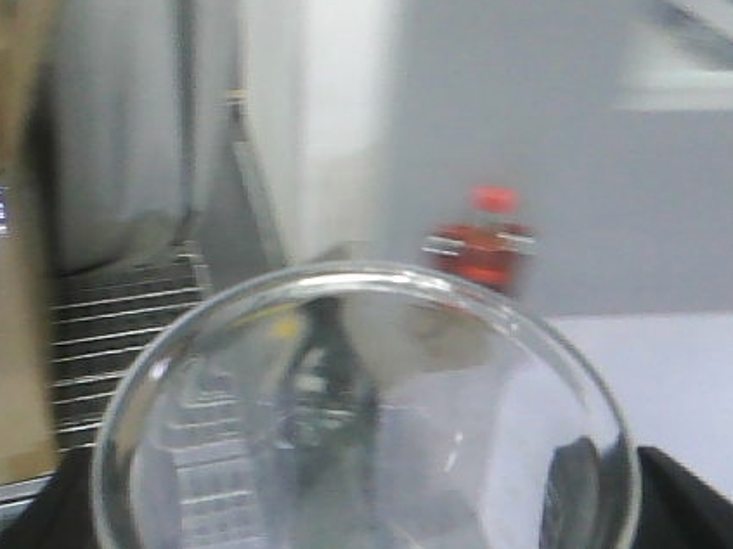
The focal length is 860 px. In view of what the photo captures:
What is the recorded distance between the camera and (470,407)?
115 millimetres

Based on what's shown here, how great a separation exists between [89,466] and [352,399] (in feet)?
0.12

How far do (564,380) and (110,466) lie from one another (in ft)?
0.18

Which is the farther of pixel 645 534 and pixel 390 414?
pixel 390 414

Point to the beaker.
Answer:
(366,485)

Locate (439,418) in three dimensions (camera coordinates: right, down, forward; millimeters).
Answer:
(10, 20, 117)

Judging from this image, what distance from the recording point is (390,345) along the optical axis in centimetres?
11.8

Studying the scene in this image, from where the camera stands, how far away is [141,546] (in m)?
0.09

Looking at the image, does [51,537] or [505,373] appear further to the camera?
[505,373]

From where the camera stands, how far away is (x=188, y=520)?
0.559 feet

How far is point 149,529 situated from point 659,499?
5.6 centimetres

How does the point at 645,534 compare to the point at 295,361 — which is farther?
the point at 295,361

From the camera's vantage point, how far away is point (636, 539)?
0.300 feet

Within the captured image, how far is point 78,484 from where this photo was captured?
0.318 ft

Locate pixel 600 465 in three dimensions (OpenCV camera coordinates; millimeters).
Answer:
(27, 22, 99)

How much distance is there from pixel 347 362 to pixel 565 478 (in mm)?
34

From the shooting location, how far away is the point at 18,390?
88.8cm

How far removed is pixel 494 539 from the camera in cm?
11.1
